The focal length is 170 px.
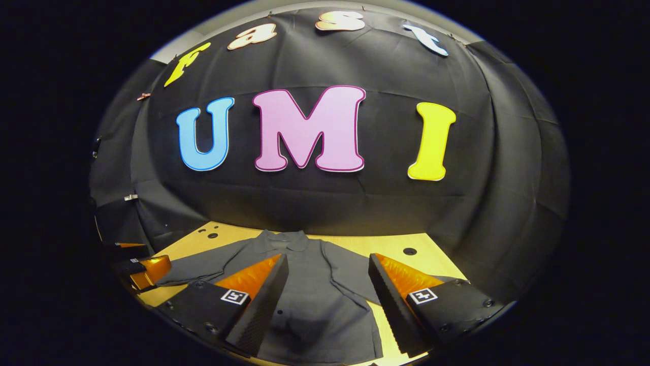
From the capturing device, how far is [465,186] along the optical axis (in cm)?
51.6

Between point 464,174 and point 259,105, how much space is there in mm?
814

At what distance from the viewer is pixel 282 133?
0.44m

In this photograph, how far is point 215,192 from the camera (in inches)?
21.51

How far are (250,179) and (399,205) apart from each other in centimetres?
53.1

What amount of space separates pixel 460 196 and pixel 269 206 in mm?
798

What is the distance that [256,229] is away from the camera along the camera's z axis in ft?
2.20

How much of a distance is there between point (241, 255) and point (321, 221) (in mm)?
326

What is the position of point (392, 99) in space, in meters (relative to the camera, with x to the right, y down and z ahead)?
(0.206, -0.308, 0.410)

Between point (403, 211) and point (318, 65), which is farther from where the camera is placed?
point (403, 211)

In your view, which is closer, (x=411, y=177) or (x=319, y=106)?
(x=319, y=106)

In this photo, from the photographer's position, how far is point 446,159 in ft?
1.57

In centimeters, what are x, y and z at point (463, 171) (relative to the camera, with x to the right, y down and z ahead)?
(56.5, -7.4, 49.4)

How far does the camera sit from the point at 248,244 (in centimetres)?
53.5

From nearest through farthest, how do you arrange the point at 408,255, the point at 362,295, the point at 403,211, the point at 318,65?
the point at 362,295, the point at 318,65, the point at 408,255, the point at 403,211

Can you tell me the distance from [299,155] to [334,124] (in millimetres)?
144

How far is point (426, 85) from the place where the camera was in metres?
0.38

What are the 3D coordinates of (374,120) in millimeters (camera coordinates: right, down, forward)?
(144, -227, 434)

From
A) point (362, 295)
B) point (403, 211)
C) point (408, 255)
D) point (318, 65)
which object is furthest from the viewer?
point (403, 211)

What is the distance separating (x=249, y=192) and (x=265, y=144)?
0.687 feet

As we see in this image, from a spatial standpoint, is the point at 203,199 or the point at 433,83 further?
the point at 203,199

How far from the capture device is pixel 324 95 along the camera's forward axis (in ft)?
1.32

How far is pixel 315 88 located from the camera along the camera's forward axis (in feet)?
1.30
